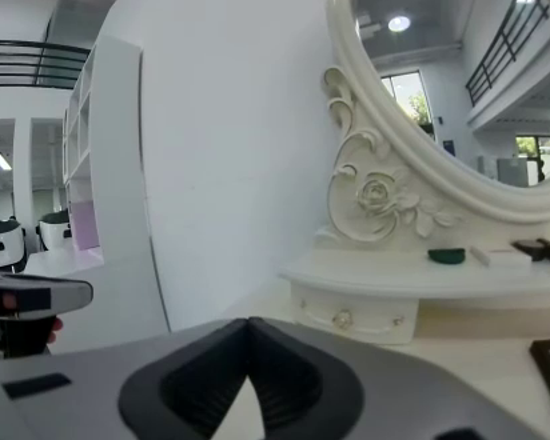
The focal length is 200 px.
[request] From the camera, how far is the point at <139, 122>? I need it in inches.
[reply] Approximately 31.8 inches
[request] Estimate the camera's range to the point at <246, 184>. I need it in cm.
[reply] Approximately 51.4 centimetres
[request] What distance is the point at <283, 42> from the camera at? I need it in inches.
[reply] Approximately 15.4 inches
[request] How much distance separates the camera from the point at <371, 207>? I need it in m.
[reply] Approximately 0.302 metres
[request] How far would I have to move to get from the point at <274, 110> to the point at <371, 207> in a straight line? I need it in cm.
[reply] Approximately 31.4 centimetres
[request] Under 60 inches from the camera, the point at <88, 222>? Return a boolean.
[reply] True
